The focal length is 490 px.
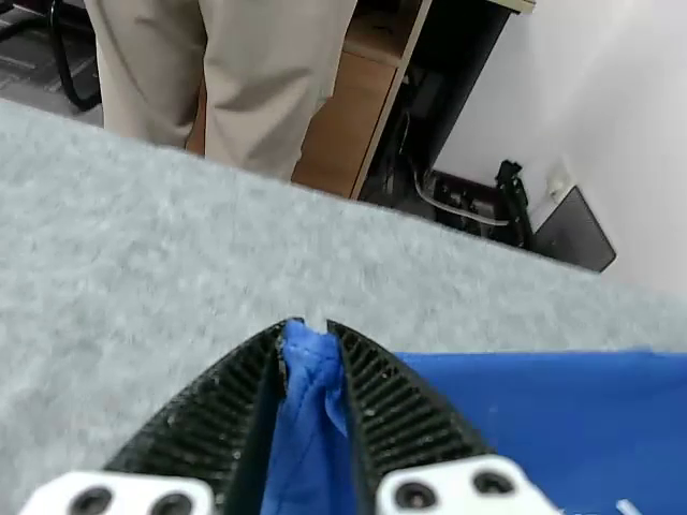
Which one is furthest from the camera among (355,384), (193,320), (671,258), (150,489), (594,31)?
(594,31)

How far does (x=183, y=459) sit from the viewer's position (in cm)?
8.3

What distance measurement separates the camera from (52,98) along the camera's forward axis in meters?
1.272

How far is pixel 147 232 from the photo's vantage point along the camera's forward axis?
0.316 m

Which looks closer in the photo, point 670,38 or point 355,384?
point 355,384

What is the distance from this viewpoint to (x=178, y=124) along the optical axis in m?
0.726

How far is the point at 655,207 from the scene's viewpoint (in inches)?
32.91

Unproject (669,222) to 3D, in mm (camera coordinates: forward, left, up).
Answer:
(804, -555, 49)

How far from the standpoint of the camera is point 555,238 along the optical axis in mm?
1120

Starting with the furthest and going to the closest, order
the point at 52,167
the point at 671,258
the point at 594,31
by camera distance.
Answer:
the point at 594,31
the point at 671,258
the point at 52,167

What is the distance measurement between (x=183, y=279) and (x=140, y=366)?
0.061m

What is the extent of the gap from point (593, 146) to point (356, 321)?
928mm

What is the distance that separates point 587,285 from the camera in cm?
36.3

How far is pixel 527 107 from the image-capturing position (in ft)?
3.805

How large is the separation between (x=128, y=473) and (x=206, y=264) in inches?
9.17

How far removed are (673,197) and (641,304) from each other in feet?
1.858

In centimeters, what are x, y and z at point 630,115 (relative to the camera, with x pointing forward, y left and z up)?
(91.7, -56.1, 25.7)

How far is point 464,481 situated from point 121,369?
0.215m

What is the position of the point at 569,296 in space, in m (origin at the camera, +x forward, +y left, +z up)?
(0.351, -0.171, -0.032)

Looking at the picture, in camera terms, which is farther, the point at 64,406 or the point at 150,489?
the point at 64,406

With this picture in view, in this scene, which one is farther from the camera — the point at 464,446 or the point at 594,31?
the point at 594,31

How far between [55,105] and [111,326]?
4.006ft

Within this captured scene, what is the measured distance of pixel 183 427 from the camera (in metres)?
0.090
